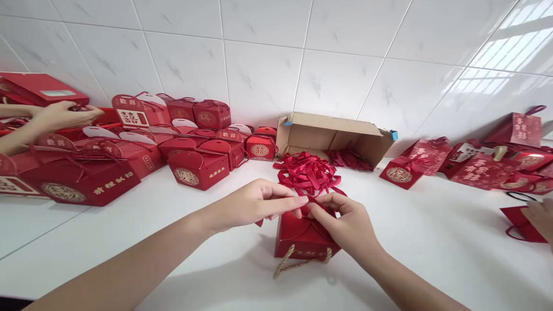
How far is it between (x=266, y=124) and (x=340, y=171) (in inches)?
15.37

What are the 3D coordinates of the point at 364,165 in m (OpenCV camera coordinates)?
(0.319, 0.046, 0.517)

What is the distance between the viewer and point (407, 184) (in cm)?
43.7

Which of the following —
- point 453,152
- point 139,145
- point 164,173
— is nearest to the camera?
point 139,145

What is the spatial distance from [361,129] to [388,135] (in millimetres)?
97

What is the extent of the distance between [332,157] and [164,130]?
580mm

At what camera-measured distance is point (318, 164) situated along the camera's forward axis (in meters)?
0.449

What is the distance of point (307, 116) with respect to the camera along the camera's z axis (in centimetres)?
51.0

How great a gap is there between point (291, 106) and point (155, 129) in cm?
46.1

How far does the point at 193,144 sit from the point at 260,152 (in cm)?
19.8

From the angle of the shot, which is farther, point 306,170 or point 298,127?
point 298,127

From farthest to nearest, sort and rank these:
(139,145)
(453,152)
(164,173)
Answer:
(453,152) → (164,173) → (139,145)

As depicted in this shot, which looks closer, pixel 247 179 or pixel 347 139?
pixel 247 179

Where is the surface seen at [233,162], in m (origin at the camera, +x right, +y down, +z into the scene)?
(-0.126, 0.025, 0.462)

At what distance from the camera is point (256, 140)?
50.5cm

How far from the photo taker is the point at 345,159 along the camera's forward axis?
0.547m

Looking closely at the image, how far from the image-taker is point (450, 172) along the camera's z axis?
1.719ft

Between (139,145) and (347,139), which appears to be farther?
(347,139)

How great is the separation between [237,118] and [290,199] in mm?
568

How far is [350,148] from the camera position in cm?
62.3

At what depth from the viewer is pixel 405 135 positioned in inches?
22.95

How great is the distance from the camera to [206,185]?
0.389 meters

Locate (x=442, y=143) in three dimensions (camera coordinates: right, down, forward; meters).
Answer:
(0.575, -0.055, 0.470)
